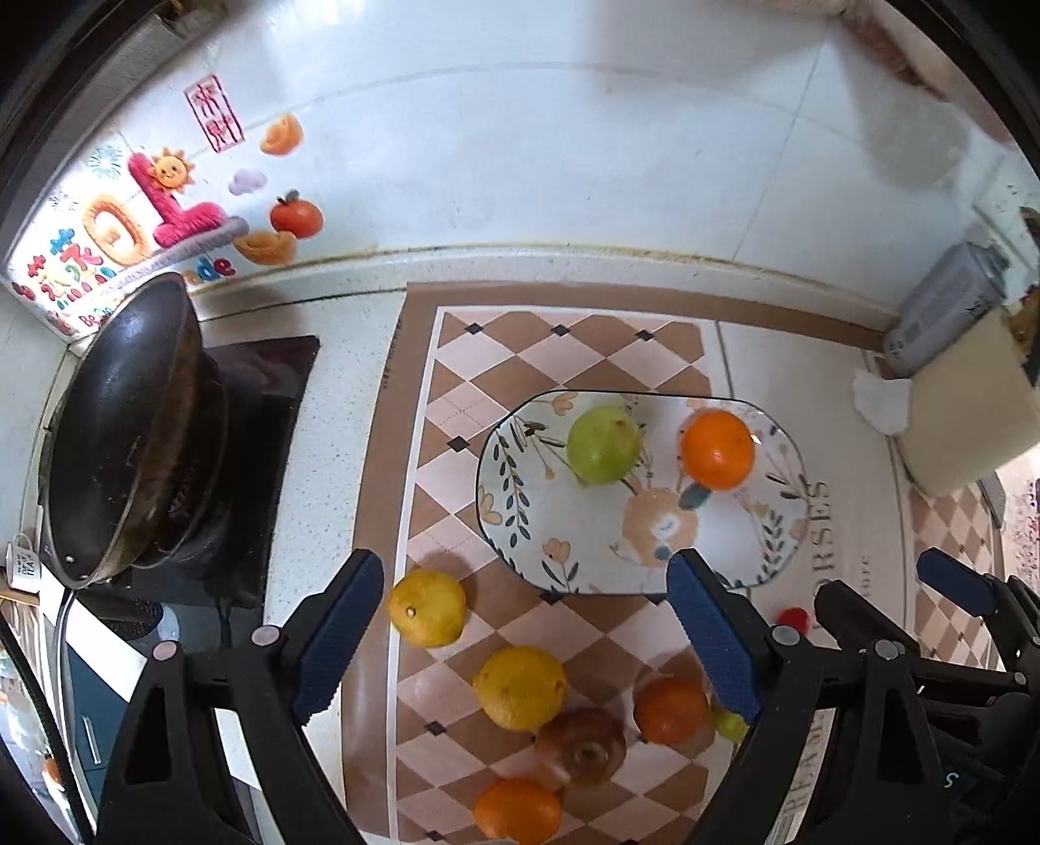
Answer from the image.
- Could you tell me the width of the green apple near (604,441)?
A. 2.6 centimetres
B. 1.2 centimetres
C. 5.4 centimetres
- C
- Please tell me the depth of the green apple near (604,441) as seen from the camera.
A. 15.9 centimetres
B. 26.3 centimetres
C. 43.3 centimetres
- B
